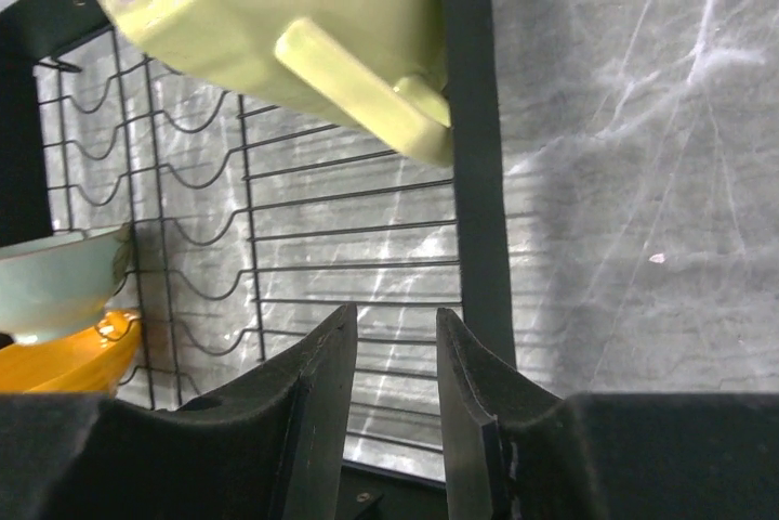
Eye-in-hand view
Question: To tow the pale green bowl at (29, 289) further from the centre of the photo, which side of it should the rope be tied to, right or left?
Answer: left

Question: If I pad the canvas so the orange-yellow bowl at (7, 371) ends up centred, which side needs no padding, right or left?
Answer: right

